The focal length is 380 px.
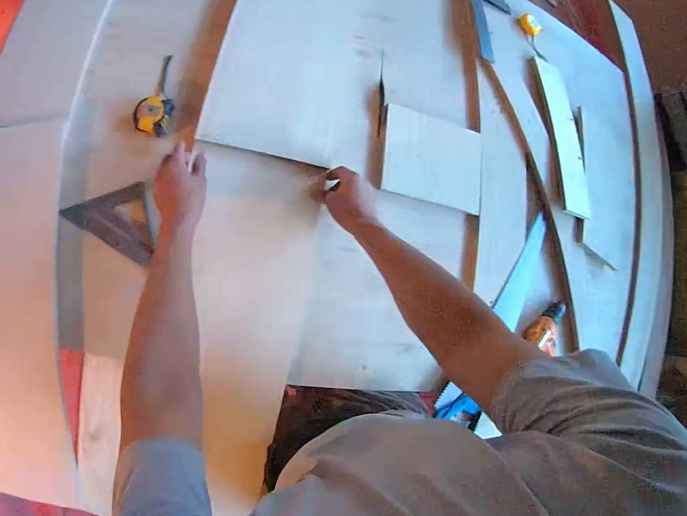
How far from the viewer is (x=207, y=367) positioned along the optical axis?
2.169 feet

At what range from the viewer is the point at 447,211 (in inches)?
30.65

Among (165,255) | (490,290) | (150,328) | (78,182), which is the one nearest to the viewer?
(150,328)

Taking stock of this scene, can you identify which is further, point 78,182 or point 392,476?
point 78,182

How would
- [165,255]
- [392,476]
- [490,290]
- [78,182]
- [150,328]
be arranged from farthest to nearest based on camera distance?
[490,290]
[78,182]
[165,255]
[150,328]
[392,476]

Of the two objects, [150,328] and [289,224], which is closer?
[150,328]

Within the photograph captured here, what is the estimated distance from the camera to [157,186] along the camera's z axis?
1.715 feet

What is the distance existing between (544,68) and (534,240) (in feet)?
1.718

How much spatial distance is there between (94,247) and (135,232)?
0.287 feet

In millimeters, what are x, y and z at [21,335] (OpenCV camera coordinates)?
(-981, 245, 825)

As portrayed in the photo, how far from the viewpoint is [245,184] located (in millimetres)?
647

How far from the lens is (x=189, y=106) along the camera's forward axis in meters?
0.611

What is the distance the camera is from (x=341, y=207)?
2.041 ft

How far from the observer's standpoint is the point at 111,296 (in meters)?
0.589

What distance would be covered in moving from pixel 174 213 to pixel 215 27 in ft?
1.395

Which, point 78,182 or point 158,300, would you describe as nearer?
point 158,300

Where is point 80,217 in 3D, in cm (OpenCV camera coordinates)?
(-47.8, -7.8, 56.6)

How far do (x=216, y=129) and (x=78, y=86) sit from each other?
0.320 m

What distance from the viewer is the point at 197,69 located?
61.7 centimetres

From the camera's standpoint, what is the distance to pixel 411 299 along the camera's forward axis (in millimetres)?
498

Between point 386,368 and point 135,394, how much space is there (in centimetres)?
52.7

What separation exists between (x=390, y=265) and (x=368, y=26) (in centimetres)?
57.7

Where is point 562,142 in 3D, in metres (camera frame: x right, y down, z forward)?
(0.613, -0.308, 0.867)
